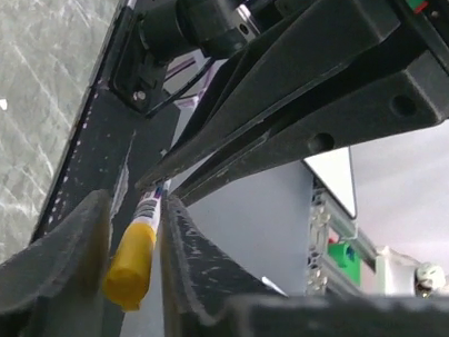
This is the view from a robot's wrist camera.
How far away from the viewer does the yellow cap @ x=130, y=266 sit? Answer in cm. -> 12.6 centimetres.
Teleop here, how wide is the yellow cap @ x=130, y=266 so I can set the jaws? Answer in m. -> 0.011 metres.
